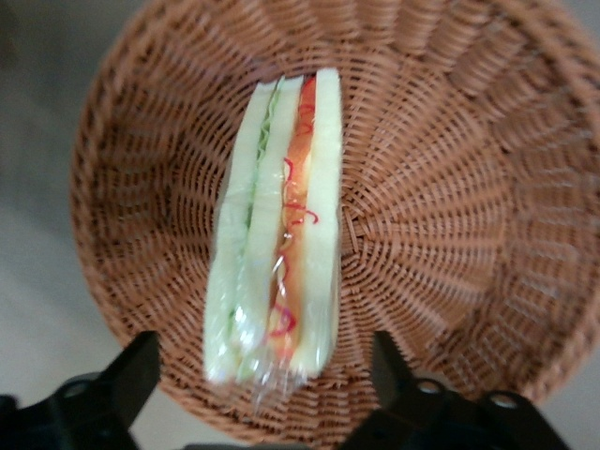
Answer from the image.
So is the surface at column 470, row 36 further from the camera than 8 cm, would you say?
Yes.

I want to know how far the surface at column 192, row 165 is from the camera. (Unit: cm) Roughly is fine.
23 cm.

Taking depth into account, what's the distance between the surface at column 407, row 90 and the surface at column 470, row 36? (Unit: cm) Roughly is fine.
4 cm.

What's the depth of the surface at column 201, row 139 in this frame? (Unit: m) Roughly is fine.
0.23 m.

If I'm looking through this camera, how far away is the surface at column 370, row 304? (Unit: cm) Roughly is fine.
24 cm.

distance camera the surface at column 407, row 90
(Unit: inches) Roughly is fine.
8 in.

